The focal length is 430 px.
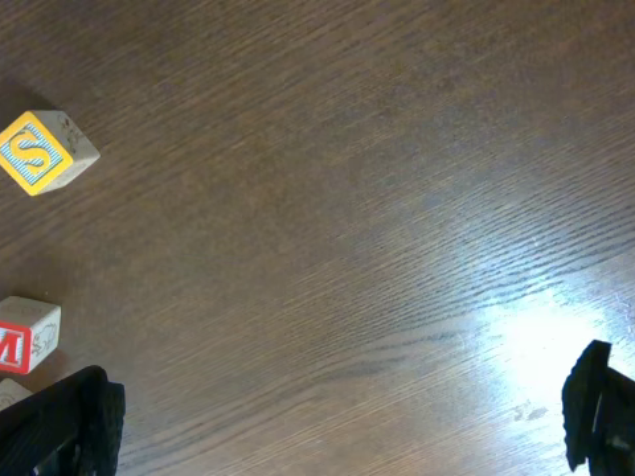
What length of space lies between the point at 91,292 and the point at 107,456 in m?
0.197

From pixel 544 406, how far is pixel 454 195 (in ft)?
0.556

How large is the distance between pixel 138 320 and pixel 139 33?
6.50 inches

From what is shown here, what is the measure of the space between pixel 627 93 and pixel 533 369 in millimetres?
181

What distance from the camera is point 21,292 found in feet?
0.852

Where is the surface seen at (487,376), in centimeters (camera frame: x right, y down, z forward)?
(11.5, 9.4, 28.8)

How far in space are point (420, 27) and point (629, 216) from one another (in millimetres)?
173

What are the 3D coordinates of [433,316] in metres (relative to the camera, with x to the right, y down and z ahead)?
(0.074, 0.050, 0.274)

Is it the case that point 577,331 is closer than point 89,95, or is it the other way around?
point 89,95

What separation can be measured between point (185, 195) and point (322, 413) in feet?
0.557

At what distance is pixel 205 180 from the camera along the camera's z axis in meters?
0.245

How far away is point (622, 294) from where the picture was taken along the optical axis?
27.5 cm

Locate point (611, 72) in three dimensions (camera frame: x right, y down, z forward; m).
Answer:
(0.165, -0.093, 0.236)

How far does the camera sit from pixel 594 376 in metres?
0.084

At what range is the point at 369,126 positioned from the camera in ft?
0.787

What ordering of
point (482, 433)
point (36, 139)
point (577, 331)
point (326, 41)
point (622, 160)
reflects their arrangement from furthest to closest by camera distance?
point (482, 433), point (577, 331), point (622, 160), point (326, 41), point (36, 139)

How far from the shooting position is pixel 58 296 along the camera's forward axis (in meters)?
0.261

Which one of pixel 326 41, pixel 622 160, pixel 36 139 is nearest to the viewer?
pixel 36 139

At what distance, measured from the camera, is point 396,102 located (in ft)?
0.777

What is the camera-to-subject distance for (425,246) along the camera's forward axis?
261 millimetres

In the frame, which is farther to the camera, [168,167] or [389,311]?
[389,311]

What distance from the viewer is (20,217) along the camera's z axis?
0.811 feet

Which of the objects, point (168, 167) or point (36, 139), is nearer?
point (36, 139)
